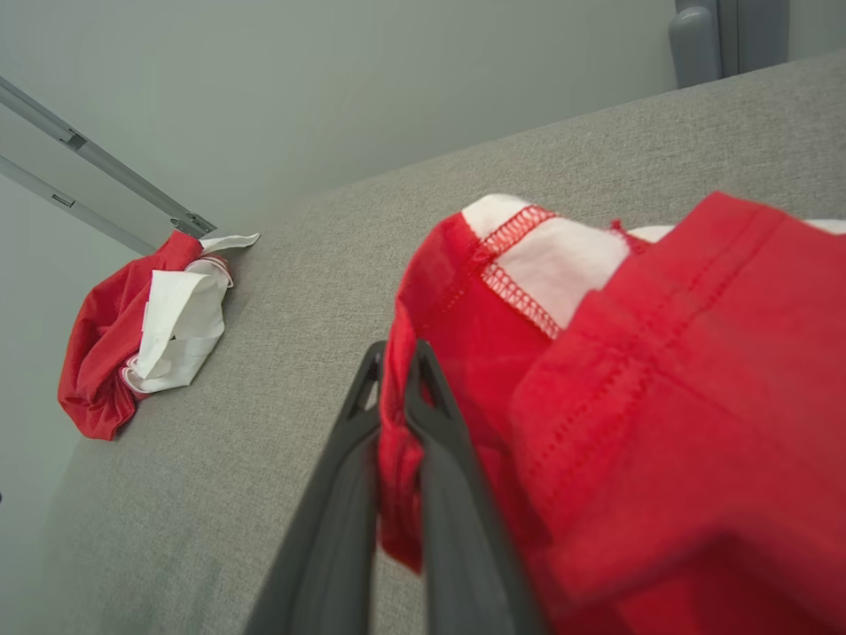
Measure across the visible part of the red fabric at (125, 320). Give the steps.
Actual span ≈ 17.1 cm
Endpoints: (82, 432), (150, 256)
Apparent span = √((150 - 82)² + (432 - 256)²) = 189 px
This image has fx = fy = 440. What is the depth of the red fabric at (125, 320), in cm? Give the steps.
Distance from the camera = focal length · actual span / apparent span = 440 · 17.1 / 189 = 39.8 cm
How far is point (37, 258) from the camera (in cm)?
70.9
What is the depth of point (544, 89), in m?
0.477
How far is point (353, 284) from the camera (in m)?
0.276
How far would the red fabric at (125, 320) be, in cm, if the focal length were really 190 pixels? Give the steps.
Distance from the camera = focal length · actual span / apparent span = 190 · 17.1 / 189 = 17.2 cm
